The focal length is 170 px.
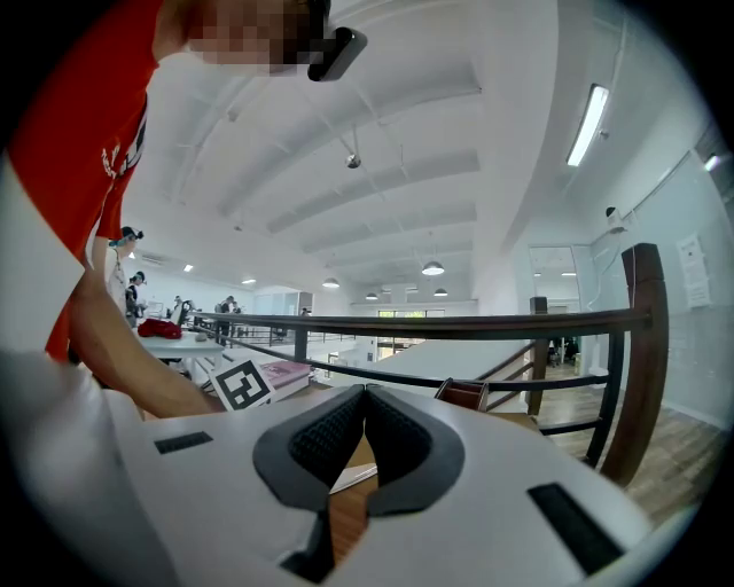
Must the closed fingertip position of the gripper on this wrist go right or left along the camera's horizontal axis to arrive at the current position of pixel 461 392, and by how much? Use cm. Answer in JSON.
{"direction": "right", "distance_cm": 22.6}

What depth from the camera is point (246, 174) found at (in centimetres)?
258.6

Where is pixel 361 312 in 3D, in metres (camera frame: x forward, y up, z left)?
(6.553, -0.626, 0.229)

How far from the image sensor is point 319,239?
17.659 ft

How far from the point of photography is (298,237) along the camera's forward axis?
206.35 inches

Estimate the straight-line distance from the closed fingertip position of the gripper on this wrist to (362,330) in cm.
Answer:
58.4

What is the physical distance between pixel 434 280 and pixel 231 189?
684.1 centimetres

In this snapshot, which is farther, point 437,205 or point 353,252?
point 353,252

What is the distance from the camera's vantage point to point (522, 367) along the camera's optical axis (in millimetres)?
1370

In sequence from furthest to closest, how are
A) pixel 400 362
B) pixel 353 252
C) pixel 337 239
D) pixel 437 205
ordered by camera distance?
pixel 353 252 → pixel 337 239 → pixel 437 205 → pixel 400 362

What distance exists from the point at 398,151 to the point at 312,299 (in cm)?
502.8

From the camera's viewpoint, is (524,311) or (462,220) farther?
(462,220)

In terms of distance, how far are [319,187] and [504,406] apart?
471.5 cm

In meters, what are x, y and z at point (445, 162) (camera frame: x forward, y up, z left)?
(2.551, 2.445, -1.416)

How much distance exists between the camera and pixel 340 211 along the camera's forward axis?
159.11 inches

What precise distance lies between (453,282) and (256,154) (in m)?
6.942

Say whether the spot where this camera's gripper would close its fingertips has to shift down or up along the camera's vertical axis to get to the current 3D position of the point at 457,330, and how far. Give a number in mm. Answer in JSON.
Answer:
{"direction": "down", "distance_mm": 61}

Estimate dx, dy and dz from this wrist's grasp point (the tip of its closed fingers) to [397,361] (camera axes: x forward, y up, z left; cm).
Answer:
(194.2, -75.8, -37.1)

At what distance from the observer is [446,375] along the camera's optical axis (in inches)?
67.91

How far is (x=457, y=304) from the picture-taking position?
6158 mm

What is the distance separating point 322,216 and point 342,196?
33.57 inches

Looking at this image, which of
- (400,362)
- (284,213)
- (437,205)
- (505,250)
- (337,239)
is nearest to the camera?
(400,362)

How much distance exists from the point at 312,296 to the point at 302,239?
1.989 meters

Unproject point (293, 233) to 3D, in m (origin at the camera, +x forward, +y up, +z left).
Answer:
(4.949, 1.939, 2.310)

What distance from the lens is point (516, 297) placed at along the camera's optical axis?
7.693ft

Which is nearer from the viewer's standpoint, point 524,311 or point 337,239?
point 524,311

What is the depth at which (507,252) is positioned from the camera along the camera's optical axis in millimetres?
2489
